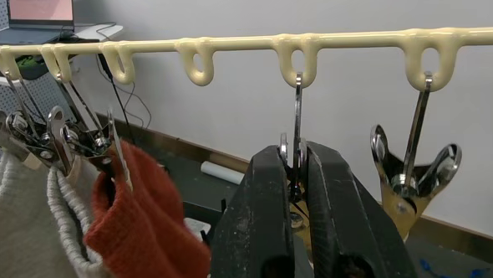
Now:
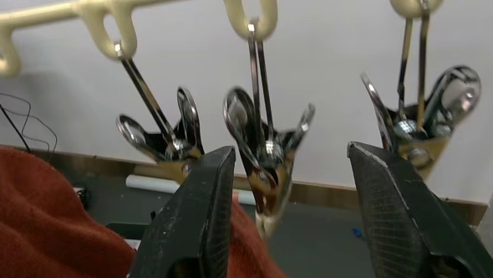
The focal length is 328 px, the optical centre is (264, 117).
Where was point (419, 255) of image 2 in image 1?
on the gripper
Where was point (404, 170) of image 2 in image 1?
on the gripper
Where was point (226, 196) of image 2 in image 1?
on the gripper
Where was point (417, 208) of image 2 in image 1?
on the gripper
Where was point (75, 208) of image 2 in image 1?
moved
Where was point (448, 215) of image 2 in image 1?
on the gripper
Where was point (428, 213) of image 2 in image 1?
on the gripper
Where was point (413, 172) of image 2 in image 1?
on the gripper
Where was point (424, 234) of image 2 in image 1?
on the gripper
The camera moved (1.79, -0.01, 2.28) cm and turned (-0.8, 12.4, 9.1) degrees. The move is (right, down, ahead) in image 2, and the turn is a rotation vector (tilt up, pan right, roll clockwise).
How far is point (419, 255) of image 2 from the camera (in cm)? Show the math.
Match in image 1: it moves with the camera, so can't triangulate
Depth by eye ~ 6.1 cm
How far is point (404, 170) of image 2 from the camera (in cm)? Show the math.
Match in image 1: it moves with the camera, so can't triangulate
Depth by eye ~ 7.8 cm
